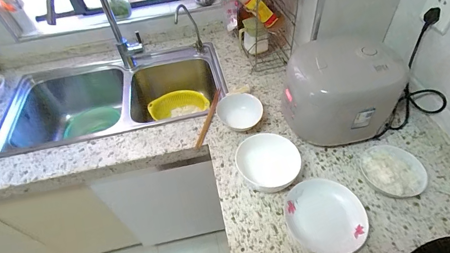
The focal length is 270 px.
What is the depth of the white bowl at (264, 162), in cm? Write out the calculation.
Opposite edges: (235, 162), (301, 162)
Real size ≈ 16.7 cm
Size in pixels = 301 - 235 = 66 px
Depth = focal length * real size / size in pixels = 270 * 16.7 / 66 = 68.3 cm
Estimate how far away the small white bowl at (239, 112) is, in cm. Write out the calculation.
Opposite edges: (216, 112), (263, 112)
Real size ≈ 13.9 cm
Size in pixels = 263 - 216 = 47 px
Depth = focal length * real size / size in pixels = 270 * 13.9 / 47 = 79.9 cm
